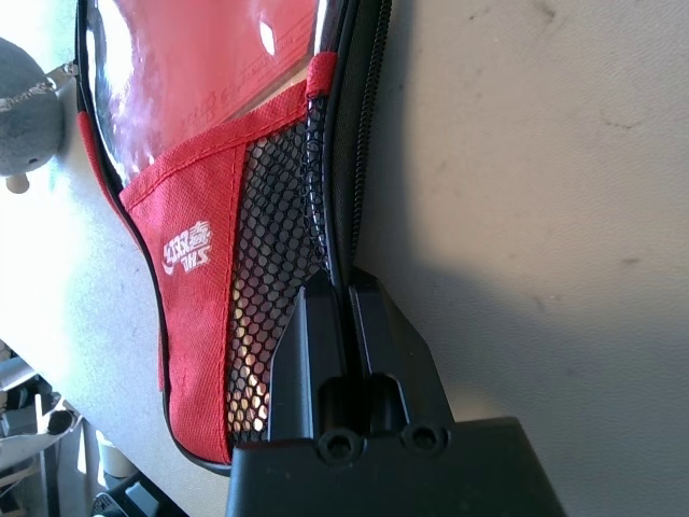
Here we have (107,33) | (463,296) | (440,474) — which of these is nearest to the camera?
(440,474)

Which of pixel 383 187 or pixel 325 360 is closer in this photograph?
pixel 325 360

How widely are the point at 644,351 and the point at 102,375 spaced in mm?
272

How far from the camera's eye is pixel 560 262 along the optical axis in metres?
0.112

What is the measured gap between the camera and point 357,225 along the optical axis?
0.126m

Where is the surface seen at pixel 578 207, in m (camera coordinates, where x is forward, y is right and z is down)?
(0.109, 0.062, -0.013)

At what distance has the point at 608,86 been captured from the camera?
0.340 feet

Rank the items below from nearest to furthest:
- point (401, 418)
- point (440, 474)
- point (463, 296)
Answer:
point (440, 474), point (401, 418), point (463, 296)

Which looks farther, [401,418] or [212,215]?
[212,215]

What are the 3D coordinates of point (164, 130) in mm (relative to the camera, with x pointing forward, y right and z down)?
(211, -87, -63)

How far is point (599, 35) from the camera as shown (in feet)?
0.344

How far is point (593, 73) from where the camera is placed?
0.347 ft

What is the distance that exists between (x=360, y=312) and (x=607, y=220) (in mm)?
66

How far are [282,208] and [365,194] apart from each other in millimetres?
29

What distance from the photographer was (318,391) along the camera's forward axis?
0.279ft

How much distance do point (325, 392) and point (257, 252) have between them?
0.072 metres

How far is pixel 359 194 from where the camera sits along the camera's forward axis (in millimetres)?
127

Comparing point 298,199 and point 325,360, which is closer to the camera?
point 325,360

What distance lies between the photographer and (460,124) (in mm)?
127

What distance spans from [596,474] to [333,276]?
0.086 metres

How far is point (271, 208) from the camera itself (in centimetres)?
14.6

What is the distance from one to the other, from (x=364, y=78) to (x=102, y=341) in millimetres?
227

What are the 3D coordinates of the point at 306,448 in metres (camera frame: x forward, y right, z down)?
(0.065, -0.005, 0.029)
